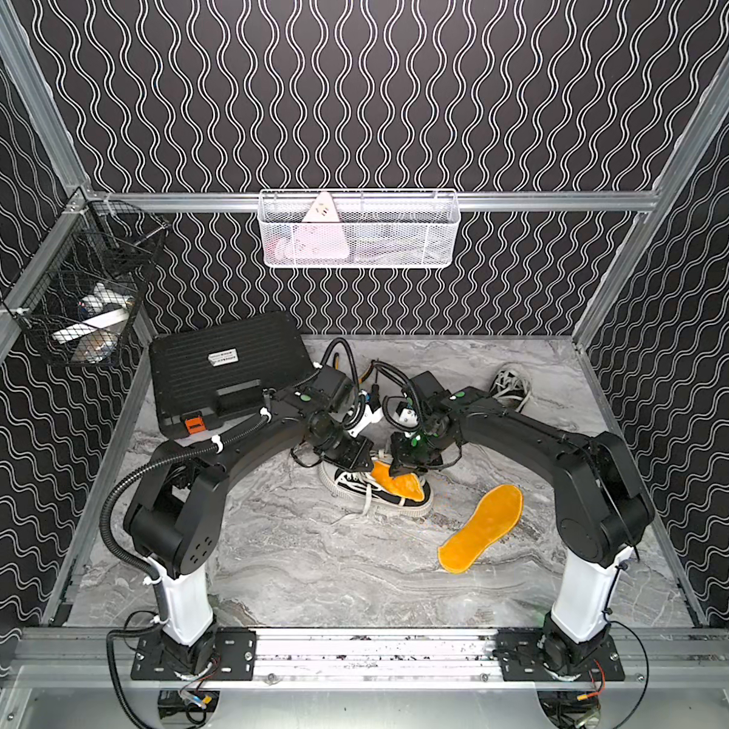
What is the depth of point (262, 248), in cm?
92.0
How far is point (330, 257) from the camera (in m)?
0.916
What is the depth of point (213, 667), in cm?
74.2
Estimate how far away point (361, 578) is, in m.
0.845
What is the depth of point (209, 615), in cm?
65.5
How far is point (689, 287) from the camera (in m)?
0.878
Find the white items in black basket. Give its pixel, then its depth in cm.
(94, 339), 83.9 cm
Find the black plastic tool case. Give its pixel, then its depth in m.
(200, 377), 1.057 m
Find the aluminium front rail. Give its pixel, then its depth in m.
(59, 660), 0.762 m
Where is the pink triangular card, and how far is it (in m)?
(310, 242), 0.896 m
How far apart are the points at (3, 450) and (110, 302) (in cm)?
33.6
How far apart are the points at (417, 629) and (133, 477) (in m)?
0.581
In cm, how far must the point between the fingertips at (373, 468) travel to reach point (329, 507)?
13.5
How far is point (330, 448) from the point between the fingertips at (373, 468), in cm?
13.9
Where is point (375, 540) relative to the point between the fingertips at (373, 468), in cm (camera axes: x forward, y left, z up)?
0.9, -0.5, -14.4
